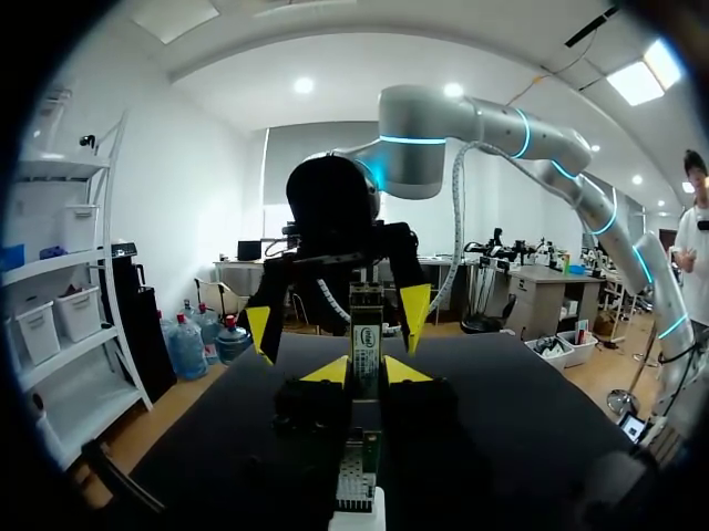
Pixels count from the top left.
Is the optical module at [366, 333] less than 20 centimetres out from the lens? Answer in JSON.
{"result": true}

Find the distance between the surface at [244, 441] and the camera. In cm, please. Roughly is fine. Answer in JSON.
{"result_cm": 22}

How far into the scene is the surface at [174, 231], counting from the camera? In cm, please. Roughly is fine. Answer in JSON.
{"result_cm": 162}

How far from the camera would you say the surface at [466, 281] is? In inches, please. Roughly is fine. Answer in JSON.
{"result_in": 98}

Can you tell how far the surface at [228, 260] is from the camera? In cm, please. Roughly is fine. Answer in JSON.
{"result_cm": 237}

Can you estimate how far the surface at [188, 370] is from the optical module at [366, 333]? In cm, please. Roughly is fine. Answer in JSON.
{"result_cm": 183}

